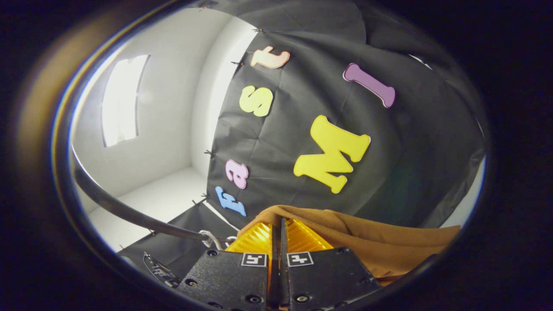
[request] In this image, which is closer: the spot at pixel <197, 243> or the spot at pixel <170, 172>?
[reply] The spot at pixel <197, 243>
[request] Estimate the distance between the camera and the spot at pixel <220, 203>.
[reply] 1080 mm
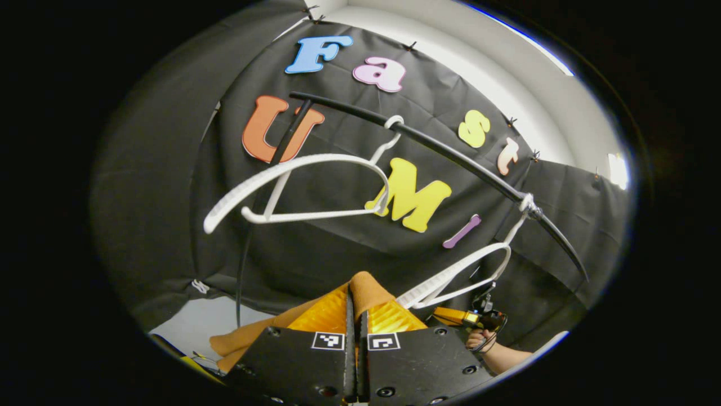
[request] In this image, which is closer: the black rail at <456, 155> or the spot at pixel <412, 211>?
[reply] The black rail at <456, 155>
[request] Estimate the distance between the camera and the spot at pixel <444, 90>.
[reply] 566 mm
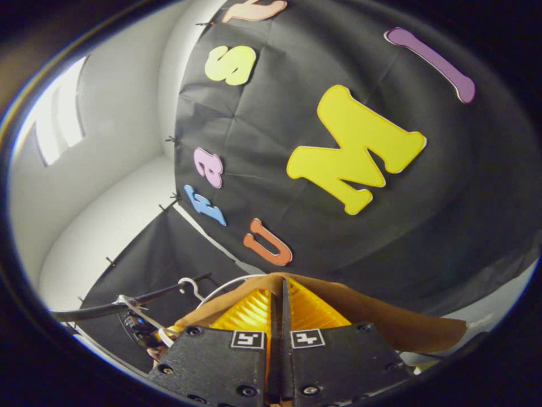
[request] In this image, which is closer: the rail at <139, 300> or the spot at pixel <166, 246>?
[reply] The rail at <139, 300>
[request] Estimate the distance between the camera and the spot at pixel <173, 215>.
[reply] 1164 mm
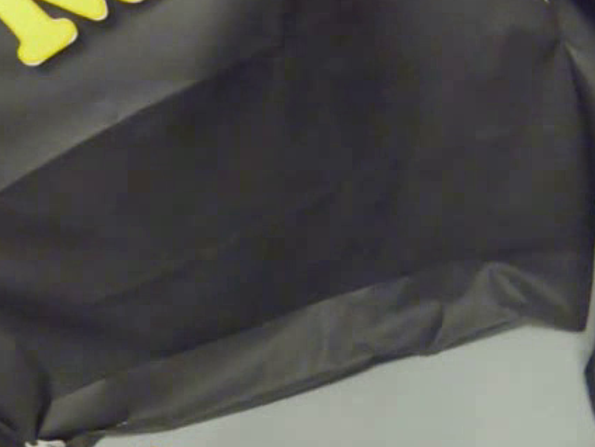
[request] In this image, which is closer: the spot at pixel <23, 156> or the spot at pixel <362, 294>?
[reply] The spot at pixel <23, 156>
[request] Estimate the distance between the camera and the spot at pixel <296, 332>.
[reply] 1197 mm
